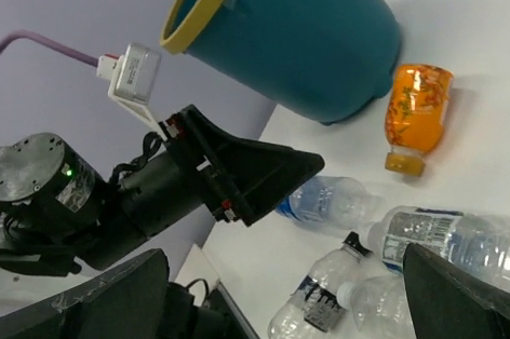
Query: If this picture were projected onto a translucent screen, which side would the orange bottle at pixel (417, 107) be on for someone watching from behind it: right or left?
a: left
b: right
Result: a
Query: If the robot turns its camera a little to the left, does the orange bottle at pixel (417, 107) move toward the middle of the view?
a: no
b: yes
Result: a
